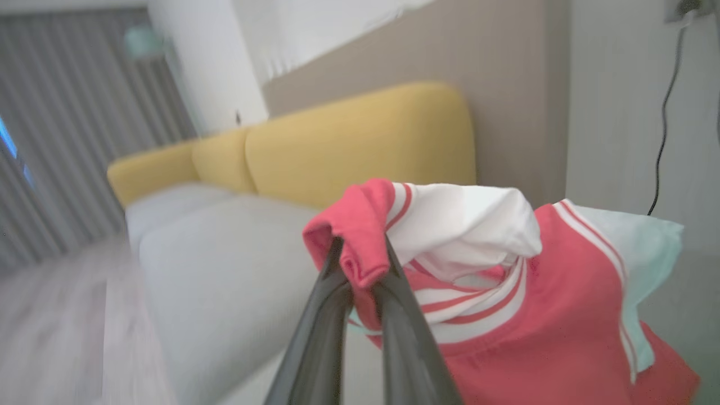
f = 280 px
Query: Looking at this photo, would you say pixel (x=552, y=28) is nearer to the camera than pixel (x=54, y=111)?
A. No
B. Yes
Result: B
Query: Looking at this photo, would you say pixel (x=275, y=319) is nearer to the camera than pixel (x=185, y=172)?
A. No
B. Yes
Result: B
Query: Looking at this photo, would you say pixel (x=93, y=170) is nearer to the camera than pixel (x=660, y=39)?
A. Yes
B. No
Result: B
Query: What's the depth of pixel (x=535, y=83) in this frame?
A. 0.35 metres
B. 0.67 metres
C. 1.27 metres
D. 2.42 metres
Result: B
